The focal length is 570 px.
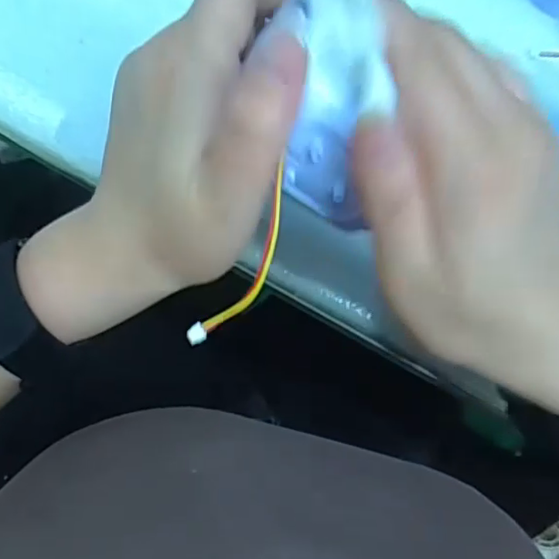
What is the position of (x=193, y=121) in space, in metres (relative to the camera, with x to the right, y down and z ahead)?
(-0.025, -0.044, 0.167)

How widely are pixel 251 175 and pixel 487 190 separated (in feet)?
0.210

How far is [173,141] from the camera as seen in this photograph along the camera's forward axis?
0.561 ft

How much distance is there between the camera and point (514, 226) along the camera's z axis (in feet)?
0.539

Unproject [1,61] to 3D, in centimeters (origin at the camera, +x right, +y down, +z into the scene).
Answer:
(-12.4, -9.4, 25.7)

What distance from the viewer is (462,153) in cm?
16.3

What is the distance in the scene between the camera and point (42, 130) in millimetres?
260

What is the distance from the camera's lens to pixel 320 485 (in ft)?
0.588

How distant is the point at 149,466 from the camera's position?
0.544 ft

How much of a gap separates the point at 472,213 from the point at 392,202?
0.022 meters

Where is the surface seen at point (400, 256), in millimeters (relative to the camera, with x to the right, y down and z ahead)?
(34, -5, 171)

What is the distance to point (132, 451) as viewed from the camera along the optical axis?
17.0 cm

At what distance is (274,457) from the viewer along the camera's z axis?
182 mm

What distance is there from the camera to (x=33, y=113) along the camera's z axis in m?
0.260
